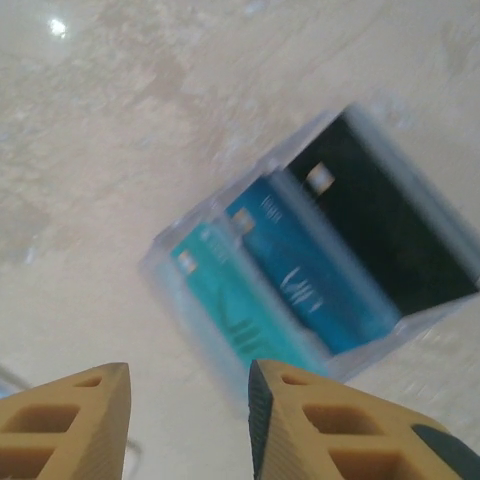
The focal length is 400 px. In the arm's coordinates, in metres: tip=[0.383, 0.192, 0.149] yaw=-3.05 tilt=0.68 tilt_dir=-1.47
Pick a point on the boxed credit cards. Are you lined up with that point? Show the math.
Boxed credit cards: at (312, 271)
Spot straight below the gripper: (195, 346)
Gap right in the picture ~ 0.053 m
Gap up in the picture ~ 0.036 m
Picture right, in the arm's axes = (cos(yaw), sin(yaw)) = (cos(-3.05), sin(-3.05)) = (-0.996, -0.091)
Picture up, in the arm's axes = (-sin(yaw), cos(yaw)) = (0.091, -0.996)
Move = gap right * picture right + gap up * picture up = 0.053 * (-0.996, -0.091) + 0.036 * (0.091, -0.996) = (-0.050, -0.041) m
New position = tip + move = (0.383, 0.192) + (-0.050, -0.041) = (0.333, 0.151) m
Length of the move = sqrt((-0.050)**2 + (-0.041)**2) = 0.065 m
Lined up (within 0.02 m)? 0.065 >= 0.02, so no
